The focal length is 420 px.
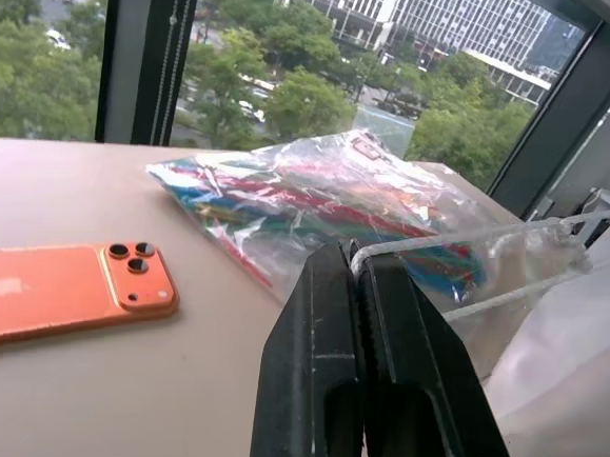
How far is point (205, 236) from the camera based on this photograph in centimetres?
34.9

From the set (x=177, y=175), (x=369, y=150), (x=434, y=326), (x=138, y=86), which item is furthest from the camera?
(x=138, y=86)

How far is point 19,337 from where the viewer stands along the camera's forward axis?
224mm

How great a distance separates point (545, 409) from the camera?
217 mm

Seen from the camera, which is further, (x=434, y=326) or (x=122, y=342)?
(x=122, y=342)

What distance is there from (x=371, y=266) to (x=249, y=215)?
0.962 feet

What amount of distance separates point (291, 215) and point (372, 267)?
11.48 inches

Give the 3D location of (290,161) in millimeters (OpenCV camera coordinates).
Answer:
(-17, -77, 477)

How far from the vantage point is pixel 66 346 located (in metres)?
0.234

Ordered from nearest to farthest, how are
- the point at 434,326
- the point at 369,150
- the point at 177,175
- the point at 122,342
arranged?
the point at 434,326, the point at 122,342, the point at 177,175, the point at 369,150

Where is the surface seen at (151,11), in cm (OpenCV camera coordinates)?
(-30.9, -43.9, 82.5)

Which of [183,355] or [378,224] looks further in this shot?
[378,224]

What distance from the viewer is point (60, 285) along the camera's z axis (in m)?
0.256

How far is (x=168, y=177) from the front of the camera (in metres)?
0.377

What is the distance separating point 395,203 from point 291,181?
0.121 m

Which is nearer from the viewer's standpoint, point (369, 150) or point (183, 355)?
point (183, 355)

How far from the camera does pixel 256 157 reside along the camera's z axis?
46.3 cm

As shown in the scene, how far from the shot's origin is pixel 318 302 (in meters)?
0.070

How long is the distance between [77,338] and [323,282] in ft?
0.727

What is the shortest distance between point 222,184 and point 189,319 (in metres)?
0.144

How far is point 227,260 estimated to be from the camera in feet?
1.107

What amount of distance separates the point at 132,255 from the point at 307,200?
168mm

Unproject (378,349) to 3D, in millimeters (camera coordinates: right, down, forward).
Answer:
(11, 18, 63)
